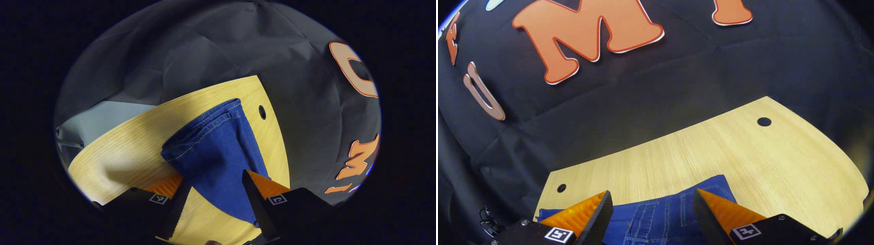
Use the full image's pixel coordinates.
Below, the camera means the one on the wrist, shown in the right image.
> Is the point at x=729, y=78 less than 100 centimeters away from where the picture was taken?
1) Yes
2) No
1)
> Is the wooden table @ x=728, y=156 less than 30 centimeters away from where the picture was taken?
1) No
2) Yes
1)
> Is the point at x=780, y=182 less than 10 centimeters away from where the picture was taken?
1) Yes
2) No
2)
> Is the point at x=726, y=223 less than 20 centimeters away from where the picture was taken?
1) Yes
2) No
1)
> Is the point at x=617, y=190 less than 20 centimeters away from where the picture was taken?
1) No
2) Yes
1)
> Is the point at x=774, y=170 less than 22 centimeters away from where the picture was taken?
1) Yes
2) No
2)
